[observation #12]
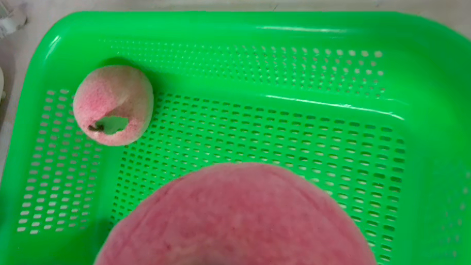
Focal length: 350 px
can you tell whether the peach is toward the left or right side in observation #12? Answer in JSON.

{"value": "left"}

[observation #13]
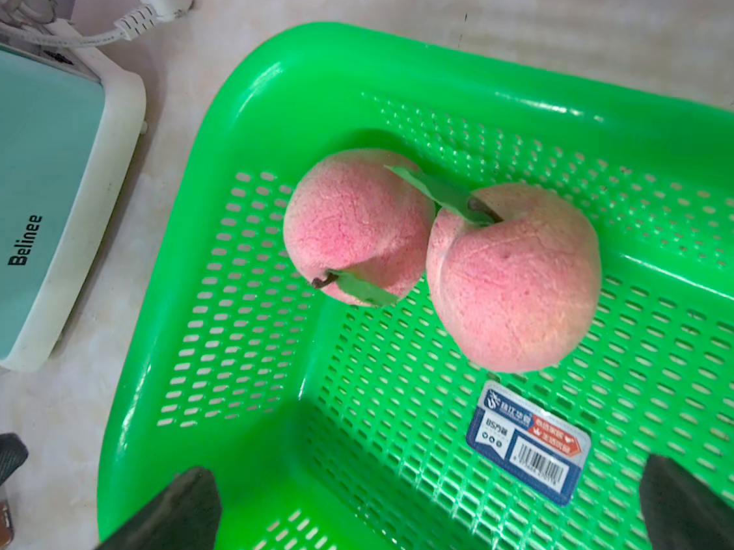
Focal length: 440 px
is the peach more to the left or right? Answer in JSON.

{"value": "right"}

